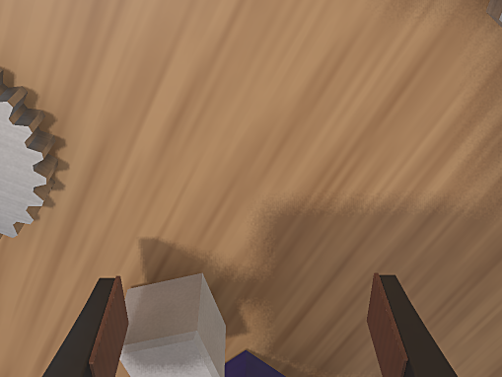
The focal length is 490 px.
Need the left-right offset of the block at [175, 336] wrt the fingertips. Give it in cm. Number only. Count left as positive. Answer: 1.9
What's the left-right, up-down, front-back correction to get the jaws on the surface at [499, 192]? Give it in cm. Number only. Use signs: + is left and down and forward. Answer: [-6.9, -2.0, 1.9]
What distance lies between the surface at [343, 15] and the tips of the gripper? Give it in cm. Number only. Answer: 7.4
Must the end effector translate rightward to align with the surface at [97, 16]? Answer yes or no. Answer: no
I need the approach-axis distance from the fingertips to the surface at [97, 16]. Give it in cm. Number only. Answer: 1.7
